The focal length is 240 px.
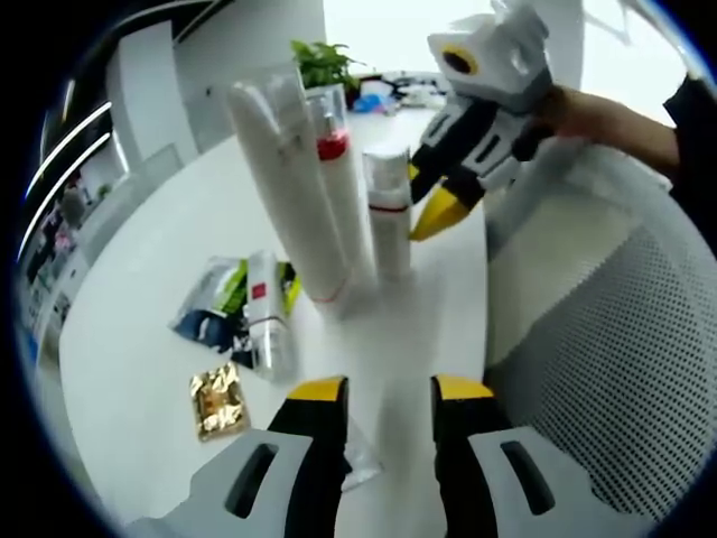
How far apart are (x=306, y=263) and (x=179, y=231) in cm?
39.4

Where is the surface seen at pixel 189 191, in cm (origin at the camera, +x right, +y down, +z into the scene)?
(-52.2, -23.0, 45.9)

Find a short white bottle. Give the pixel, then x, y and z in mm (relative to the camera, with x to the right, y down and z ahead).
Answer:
(390, 213), at (6, -42, 158)

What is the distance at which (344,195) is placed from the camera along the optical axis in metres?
0.16

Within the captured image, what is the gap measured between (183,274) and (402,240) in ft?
1.00

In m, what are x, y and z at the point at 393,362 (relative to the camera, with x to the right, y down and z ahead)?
(0.009, 0.065, 0.170)

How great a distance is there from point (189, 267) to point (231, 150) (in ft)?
2.17

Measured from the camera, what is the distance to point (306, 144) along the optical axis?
105mm

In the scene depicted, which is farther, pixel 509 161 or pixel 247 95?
pixel 509 161

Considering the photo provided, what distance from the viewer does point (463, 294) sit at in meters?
0.20

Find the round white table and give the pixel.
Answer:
(146,336)

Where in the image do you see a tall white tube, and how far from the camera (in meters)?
(294, 191), 0.103 meters

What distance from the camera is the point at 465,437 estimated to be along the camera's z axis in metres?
0.06

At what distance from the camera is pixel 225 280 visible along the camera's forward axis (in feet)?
0.76

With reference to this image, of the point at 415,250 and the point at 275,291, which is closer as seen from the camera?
the point at 275,291

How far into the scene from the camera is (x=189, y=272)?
249 millimetres

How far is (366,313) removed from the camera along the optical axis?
19.9cm

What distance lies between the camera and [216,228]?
1.015ft

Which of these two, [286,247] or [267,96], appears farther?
[286,247]

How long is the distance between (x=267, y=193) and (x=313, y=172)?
29 millimetres
